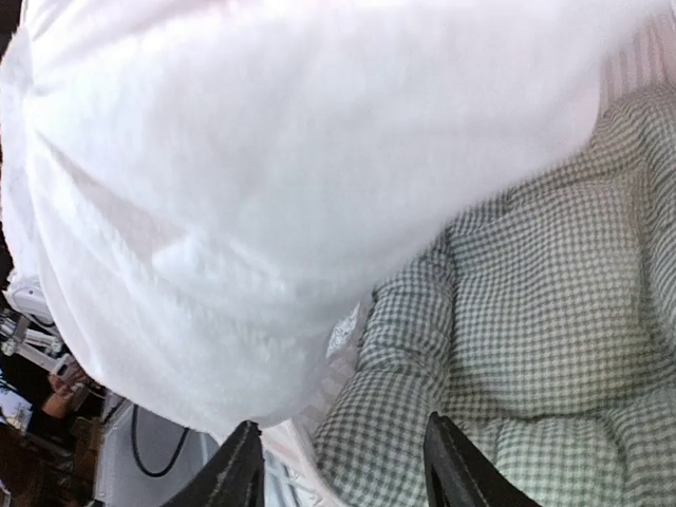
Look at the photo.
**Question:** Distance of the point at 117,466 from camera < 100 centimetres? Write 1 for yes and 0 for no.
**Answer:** 1

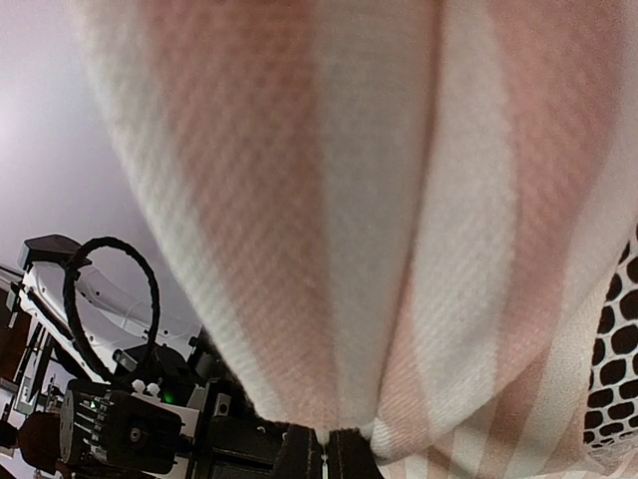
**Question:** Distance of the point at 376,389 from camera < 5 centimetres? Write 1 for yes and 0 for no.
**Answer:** 0

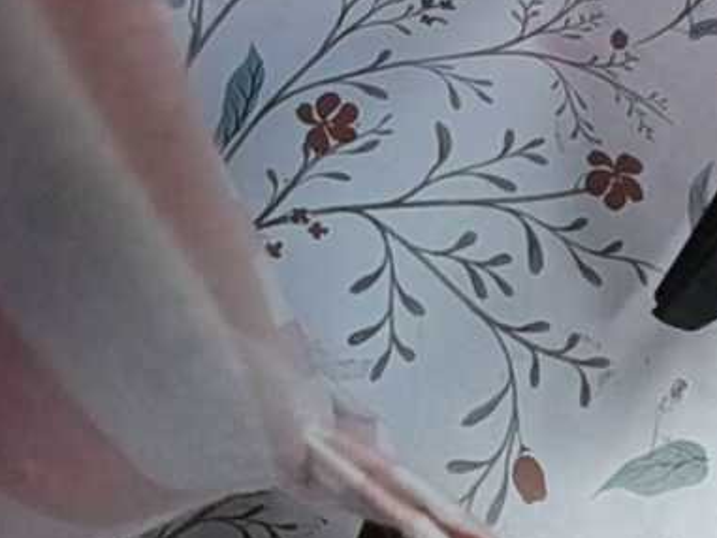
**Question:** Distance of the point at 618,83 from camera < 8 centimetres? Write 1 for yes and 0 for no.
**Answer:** 0

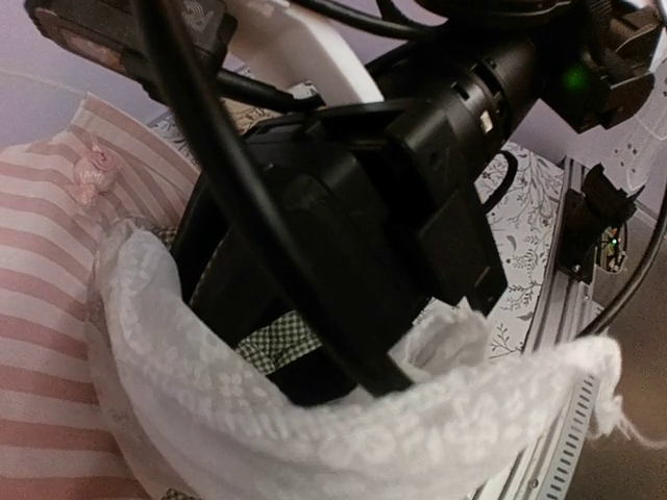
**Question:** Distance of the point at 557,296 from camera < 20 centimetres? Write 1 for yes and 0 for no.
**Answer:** 0

